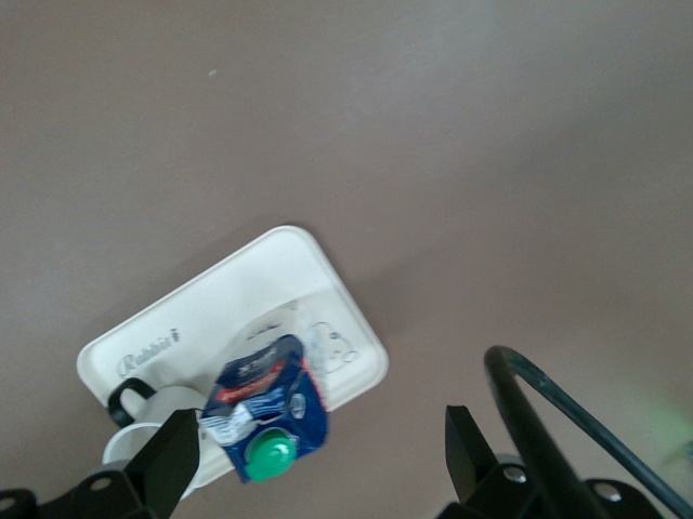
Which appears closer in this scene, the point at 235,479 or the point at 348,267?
the point at 348,267

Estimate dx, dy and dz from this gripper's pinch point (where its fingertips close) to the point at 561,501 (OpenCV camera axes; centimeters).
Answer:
(5.2, -1.3, -8.2)

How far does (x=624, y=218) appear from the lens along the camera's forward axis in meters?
0.487

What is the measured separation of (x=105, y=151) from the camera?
43.0cm

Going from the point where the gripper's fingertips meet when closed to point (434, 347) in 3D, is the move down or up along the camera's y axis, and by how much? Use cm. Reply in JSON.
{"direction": "down", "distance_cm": 4.5}

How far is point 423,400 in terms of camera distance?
0.520 m

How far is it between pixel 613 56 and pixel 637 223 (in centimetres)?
18.9

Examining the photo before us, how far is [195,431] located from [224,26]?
0.401m

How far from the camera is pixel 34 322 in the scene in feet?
1.517

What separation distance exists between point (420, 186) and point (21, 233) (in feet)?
1.414

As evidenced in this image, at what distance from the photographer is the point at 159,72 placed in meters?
0.417

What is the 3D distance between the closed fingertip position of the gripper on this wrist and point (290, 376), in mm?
135

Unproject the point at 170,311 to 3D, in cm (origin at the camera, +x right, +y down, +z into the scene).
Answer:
(-19.9, 5.7, 46.5)

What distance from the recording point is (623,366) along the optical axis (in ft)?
1.739

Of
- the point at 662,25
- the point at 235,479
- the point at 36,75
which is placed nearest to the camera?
the point at 36,75

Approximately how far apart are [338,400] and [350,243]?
0.191m

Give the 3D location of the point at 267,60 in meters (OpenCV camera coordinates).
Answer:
(-0.082, -0.204, 0.422)

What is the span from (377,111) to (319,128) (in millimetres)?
63

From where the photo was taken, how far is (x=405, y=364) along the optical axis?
0.507 metres

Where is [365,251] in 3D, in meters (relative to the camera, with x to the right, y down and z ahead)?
(0.018, -0.011, 0.473)

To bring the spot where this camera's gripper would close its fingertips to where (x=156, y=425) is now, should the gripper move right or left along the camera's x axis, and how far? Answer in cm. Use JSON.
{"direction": "left", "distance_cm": 17.1}

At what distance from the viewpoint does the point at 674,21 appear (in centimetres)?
44.2

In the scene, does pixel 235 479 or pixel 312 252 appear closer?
pixel 312 252

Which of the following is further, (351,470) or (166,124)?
(351,470)

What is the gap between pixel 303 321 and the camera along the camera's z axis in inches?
18.50

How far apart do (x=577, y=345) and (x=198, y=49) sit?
548 millimetres

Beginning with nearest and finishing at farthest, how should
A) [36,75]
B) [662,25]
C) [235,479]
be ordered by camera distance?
[36,75]
[662,25]
[235,479]
